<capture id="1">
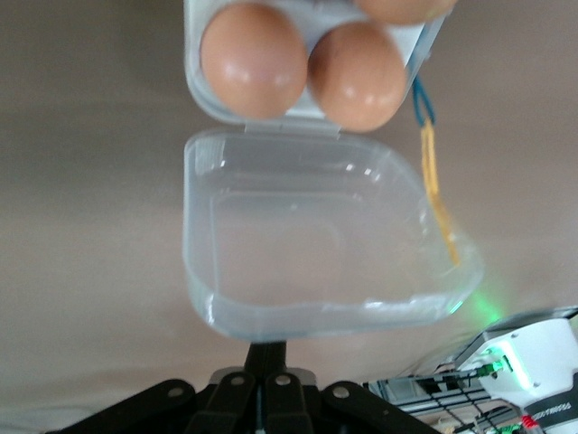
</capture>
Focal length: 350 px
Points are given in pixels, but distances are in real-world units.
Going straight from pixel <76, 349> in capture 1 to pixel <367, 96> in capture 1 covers 39 cm.
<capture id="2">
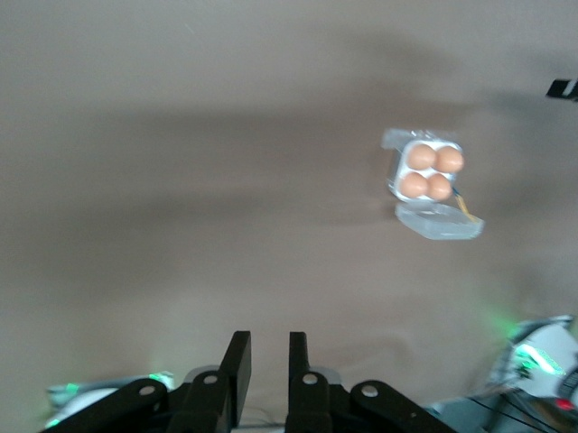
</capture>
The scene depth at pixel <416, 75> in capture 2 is 51 cm.
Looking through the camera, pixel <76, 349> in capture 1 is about 37 cm away.
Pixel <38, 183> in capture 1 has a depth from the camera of 21 cm.
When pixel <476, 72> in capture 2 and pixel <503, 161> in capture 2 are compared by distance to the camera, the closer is pixel <476, 72> in capture 2.
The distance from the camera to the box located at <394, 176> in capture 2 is 55 cm.
